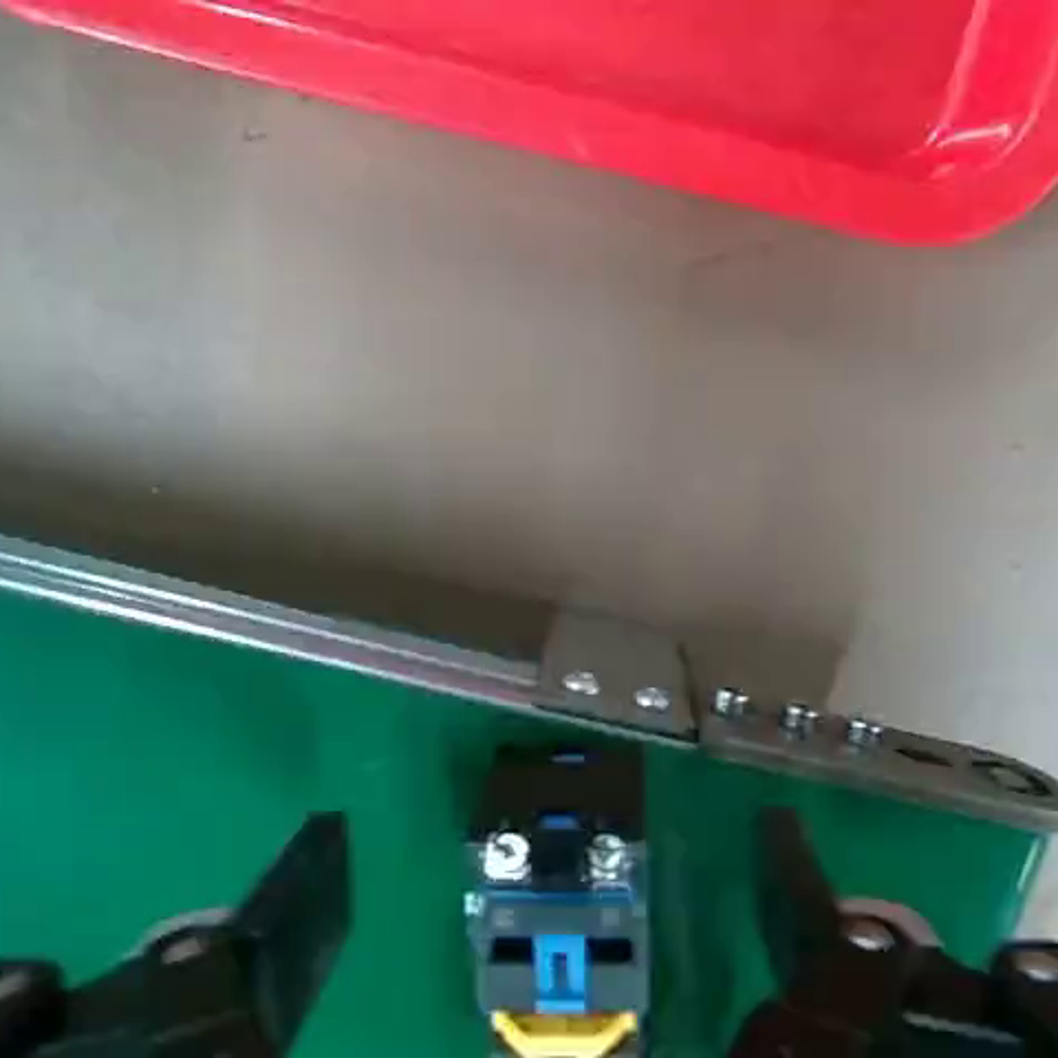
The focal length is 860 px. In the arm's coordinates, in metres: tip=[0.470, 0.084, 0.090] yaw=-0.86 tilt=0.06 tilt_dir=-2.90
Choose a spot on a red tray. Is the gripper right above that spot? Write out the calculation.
Red tray: at (889, 120)
Going straight down, the gripper lands at: (557, 831)
Offset right in the picture ≈ 0.077 m
Offset up in the picture ≈ 0.143 m
Picture right, in the arm's axes = (cos(yaw), sin(yaw)) = (cos(-0.86), sin(-0.86)) = (0.652, -0.758)
Picture up, in the arm's axes = (-sin(yaw), cos(yaw)) = (0.758, 0.652)
Move = offset right × picture right + offset up × picture up = 0.077 × (0.652, -0.758) + 0.143 × (0.758, 0.652) = (0.159, 0.035) m
Target = tip + move = (0.470, 0.084) + (0.159, 0.035) = (0.629, 0.119) m
Length of the move = √(0.159² + 0.035²) = 0.163 m
Lined up (within 0.02 m)? 0.163 ≥ 0.02, so no
